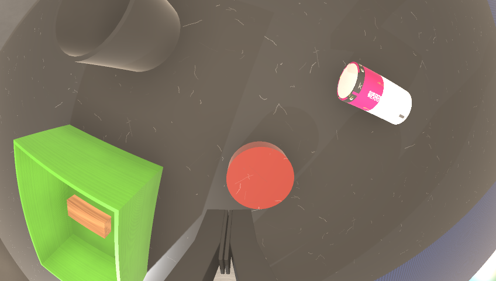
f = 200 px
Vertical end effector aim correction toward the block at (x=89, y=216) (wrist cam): down
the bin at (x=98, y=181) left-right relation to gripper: left
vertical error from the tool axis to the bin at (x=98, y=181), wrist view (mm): 13 up
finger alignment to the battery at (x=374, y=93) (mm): 104 right and 68 up
